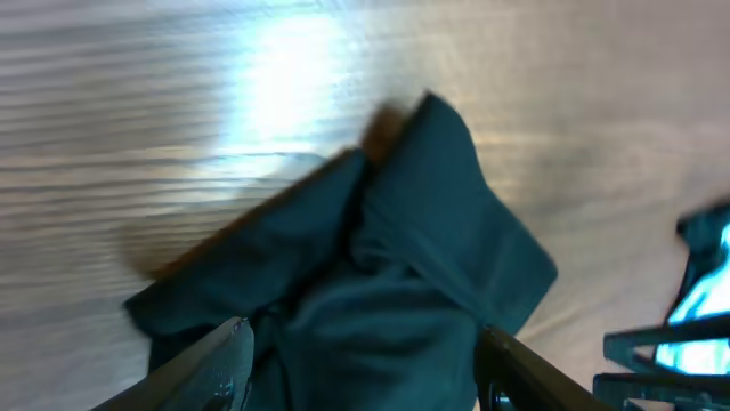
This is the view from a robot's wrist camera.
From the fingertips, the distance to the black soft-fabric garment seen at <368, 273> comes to 10.1 cm.
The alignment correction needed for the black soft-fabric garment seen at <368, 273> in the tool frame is 0.2 cm to the right and 4.6 cm down.
